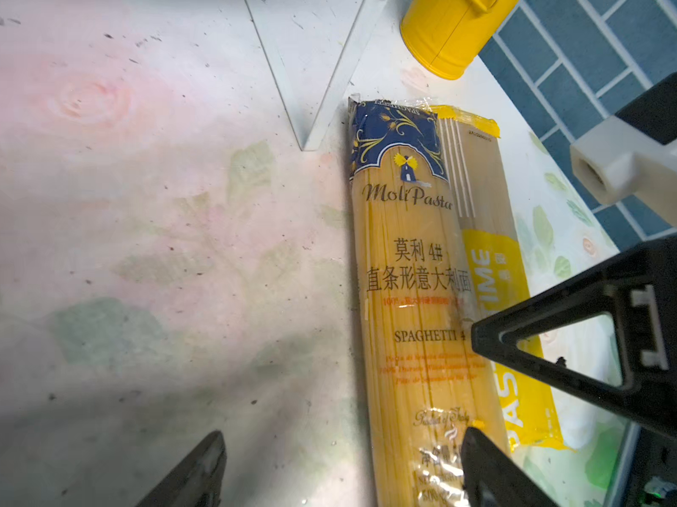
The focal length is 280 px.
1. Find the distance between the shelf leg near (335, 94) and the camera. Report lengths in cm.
18.3 cm
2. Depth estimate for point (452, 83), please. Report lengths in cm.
34.8 cm
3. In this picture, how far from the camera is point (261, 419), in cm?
14.1 cm
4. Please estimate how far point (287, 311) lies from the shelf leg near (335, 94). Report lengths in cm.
12.7 cm
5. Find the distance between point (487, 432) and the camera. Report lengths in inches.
5.7 in
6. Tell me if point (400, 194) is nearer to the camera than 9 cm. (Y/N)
N
